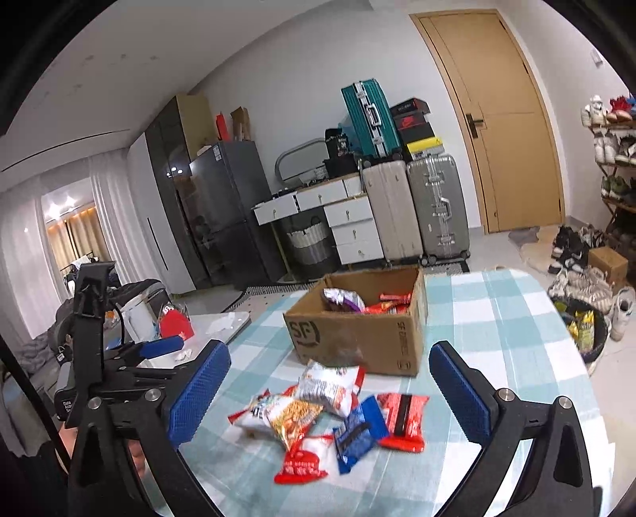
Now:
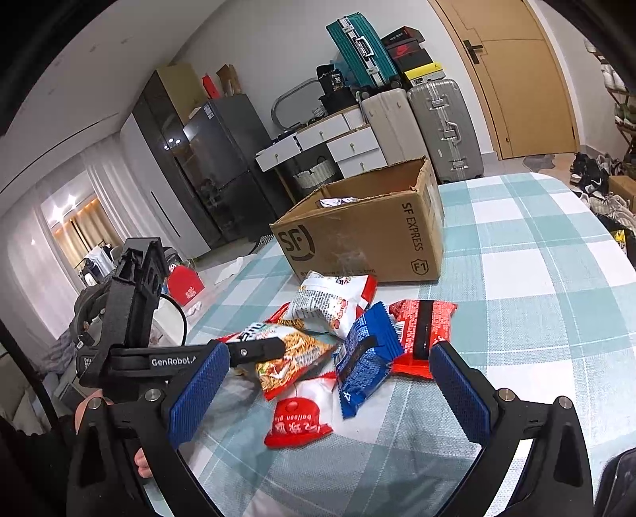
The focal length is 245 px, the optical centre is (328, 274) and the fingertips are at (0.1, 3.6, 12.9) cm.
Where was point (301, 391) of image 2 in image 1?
[306, 446]
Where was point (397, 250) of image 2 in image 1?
[387, 352]
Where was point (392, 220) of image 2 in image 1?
[387, 330]
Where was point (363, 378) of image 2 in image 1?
[358, 448]
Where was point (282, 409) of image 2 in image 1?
[291, 457]
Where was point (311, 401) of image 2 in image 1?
[314, 453]
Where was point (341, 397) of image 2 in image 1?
[339, 457]
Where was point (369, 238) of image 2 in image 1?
[367, 340]
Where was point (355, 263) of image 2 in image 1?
[351, 356]
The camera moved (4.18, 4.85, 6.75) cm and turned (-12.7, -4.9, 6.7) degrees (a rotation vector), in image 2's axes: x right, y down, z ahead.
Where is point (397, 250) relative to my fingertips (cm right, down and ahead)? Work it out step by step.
Same point in image 1: (387, 352)
Lens distortion: too large to triangulate
Depth ≈ 24.5 cm
Right of the camera ≈ 7.2 cm
Down from the camera ≈ -2.5 cm
From the fingertips = (right, down, depth) - fingertips = (7.2, -2.5, 24.5) - (0.1, 3.6, 12.9) = (7.1, -6.1, 11.6) cm
Between the fingers? no
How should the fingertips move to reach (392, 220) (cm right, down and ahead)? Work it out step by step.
Same point in image 1: (387, 330)
Lens distortion: too large to triangulate
Depth ≈ 22.7 cm
Right of the camera ≈ 6.2 cm
Down from the camera ≈ -5.3 cm
From the fingertips = (right, down, depth) - fingertips = (6.2, -5.3, 22.7) - (0.1, 3.6, 12.9) = (6.1, -8.9, 9.8) cm
Between the fingers? no
